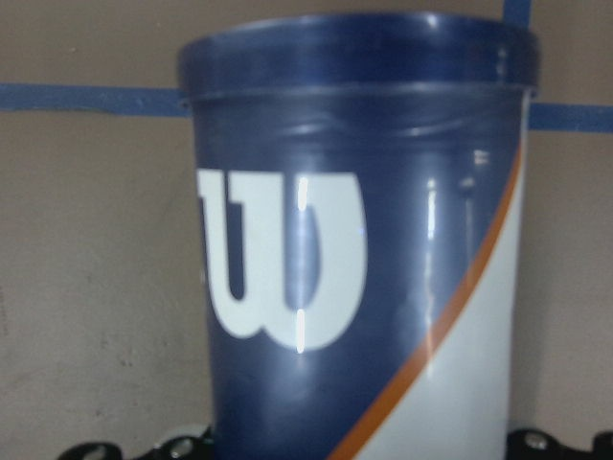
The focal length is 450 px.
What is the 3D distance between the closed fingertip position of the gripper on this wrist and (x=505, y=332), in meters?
0.06

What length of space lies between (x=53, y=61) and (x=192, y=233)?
0.08 m

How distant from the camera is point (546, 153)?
16.5cm

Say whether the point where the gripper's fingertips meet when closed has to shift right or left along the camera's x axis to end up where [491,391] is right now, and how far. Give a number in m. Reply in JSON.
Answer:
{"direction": "right", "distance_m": 0.053}

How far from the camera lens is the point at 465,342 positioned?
0.15 meters

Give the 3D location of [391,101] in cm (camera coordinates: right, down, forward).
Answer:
(2.4, -3.8, 12.8)

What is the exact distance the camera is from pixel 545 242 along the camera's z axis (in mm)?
171

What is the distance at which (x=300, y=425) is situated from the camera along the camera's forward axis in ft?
0.48

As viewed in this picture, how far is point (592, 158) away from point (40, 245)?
21.0cm

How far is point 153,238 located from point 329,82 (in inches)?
3.46

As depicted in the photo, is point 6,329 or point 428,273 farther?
point 6,329

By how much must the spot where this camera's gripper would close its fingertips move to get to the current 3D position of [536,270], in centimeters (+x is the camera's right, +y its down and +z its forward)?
(7.7, -4.3, 1.3)

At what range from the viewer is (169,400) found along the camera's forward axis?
181mm

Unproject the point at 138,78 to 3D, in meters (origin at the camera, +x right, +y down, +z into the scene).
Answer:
(-0.060, -0.054, 0.157)

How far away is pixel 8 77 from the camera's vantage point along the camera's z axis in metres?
0.16

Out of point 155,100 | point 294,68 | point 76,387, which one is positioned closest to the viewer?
point 294,68

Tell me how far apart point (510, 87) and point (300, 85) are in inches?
2.74

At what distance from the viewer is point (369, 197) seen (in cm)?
13.3

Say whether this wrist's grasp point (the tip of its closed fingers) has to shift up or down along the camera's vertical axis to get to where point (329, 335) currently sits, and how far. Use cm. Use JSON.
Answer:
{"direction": "up", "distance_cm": 2.5}

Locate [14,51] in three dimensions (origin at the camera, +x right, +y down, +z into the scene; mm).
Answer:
(-103, -63, 155)

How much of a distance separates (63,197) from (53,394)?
0.08 metres

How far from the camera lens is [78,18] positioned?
0.502ft

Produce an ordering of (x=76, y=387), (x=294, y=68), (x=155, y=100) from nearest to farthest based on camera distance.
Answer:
(x=294, y=68) < (x=155, y=100) < (x=76, y=387)

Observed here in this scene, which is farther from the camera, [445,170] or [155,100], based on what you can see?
[155,100]

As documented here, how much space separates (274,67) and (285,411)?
0.11 metres

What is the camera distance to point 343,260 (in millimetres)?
137
